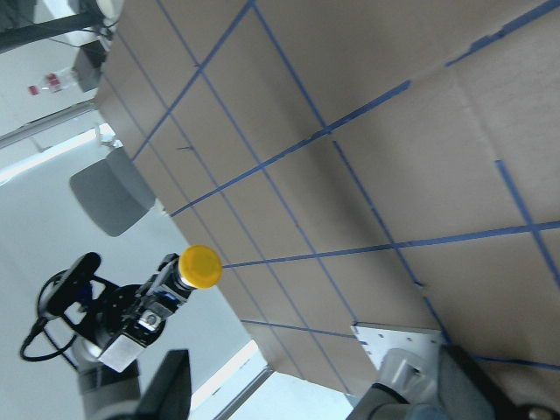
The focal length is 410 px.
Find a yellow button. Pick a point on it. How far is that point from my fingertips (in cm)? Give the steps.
Where the fingertips would meet: at (312, 357), depth ≈ 16.0 cm
Yellow button: at (199, 262), depth ≈ 47.0 cm
Forward = object depth − fingertip depth = 47.0 − 16.0 = 31.0 cm
Right of the fingertips ≈ -10.7 cm
Down from the fingertips ≈ 0.1 cm
Total distance = √(forward² + right² + down²) = √(31.0² + (-10.7)² + 0.1²) = 32.8 cm
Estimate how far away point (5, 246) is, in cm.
218.4
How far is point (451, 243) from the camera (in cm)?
63.7
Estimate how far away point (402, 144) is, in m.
0.60
